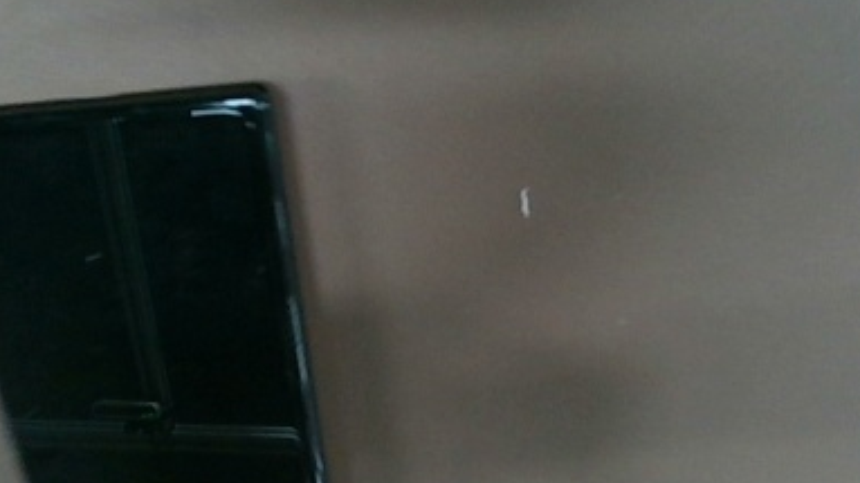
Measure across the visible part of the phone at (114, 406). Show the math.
Real size ~ 7.2 cm
Opposite edges: (4, 421), (314, 379)
Size in the image = sqrt((314 - 4)**2 + (421 - 379)**2) = 313 px
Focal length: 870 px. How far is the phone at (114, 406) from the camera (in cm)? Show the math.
Depth = focal length * real size / size in the image = 870 * 7.2 / 313 = 20.0 cm
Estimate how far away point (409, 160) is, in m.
0.17
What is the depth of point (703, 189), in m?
0.17
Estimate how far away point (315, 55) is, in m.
0.17
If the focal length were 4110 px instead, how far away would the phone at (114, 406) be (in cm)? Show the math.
Depth = focal length * real size / size in the image = 4110 * 7.2 / 313 = 94.5 cm
